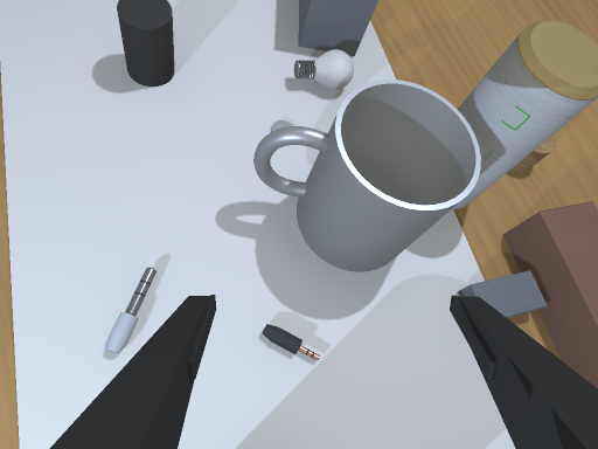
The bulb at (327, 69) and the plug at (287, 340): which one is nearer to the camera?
plug
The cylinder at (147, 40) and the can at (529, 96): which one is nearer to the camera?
can
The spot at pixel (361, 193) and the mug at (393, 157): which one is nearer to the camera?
spot at pixel (361, 193)
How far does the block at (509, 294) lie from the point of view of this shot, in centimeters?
30.3
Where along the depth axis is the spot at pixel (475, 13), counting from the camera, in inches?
17.9
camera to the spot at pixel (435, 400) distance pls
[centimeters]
28.1
